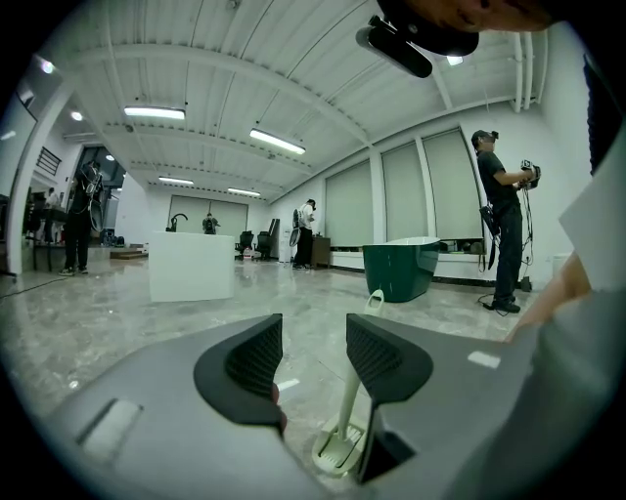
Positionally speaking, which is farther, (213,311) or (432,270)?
(432,270)

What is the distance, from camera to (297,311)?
1029 millimetres

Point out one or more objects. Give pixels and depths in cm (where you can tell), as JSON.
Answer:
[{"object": "dark green bathtub", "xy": [403, 270], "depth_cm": 109.5}, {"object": "white block", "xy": [191, 266], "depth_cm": 98.2}, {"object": "standing person", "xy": [504, 226]}]

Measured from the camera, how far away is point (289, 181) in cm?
485.5

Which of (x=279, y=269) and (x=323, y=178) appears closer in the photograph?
(x=279, y=269)

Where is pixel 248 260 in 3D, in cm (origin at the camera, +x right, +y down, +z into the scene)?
(-226.0, 48.2, 478.1)

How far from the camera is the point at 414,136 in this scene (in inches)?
79.91

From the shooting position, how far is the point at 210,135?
7.491 ft

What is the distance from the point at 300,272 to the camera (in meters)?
2.779

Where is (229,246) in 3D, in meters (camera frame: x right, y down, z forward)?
(-0.748, 0.004, 1.184)

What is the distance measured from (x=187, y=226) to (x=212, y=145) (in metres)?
3.573

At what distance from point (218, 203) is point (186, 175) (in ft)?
5.839

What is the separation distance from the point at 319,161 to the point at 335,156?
0.546 metres

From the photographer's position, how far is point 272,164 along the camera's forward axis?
376.2cm

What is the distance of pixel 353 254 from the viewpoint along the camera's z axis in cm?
307.1

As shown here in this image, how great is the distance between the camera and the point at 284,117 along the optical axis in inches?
84.36

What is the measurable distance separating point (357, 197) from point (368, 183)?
404mm

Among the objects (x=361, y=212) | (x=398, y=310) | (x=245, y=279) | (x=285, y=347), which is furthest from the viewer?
(x=361, y=212)
